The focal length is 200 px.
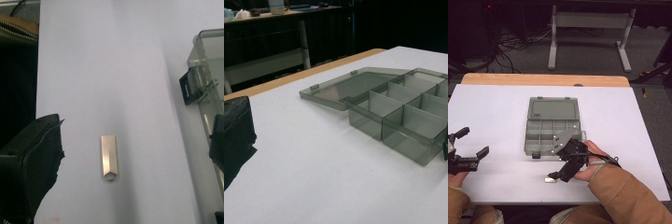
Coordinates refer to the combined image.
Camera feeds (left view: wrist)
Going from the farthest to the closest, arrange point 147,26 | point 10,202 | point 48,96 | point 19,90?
point 19,90, point 147,26, point 48,96, point 10,202

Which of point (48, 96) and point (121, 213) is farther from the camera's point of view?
point (48, 96)

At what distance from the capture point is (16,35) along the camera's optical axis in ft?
0.77

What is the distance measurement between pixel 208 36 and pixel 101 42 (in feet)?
0.35

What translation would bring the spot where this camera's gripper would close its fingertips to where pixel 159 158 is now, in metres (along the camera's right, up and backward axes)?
(0.029, -0.034, -0.064)

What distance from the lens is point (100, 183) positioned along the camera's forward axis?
171mm

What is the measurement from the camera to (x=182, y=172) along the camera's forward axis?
0.17 m

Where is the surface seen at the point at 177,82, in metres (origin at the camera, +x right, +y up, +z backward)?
(0.066, 0.029, -0.200)

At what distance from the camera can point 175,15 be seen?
0.751 feet

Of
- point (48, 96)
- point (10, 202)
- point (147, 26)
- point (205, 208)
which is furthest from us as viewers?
point (147, 26)

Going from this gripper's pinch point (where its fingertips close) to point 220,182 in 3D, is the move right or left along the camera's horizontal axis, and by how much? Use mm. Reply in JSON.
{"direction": "right", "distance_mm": 76}

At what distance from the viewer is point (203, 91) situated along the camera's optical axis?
6.42 inches

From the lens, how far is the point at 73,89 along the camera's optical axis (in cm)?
20.2

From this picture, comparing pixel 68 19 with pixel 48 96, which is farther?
pixel 68 19

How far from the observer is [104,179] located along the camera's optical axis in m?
0.17

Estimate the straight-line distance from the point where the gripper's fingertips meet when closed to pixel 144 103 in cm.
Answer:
8.5

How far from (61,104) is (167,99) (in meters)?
0.10

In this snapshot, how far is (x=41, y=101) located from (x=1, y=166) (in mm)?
141

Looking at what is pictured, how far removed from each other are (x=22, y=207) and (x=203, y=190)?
0.15 metres

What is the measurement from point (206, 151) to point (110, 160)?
0.09 m

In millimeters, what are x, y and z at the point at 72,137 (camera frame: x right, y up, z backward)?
(-36, -23, -185)

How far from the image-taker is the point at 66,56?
0.709ft

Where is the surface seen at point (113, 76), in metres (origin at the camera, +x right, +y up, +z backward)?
(0.002, 0.036, -0.206)

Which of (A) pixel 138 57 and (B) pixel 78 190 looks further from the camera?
(A) pixel 138 57

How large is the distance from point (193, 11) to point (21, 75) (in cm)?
22.3

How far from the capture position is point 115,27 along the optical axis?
0.744 ft

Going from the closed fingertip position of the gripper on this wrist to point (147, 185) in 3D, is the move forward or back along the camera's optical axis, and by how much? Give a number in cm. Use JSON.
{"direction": "forward", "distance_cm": 5.7}
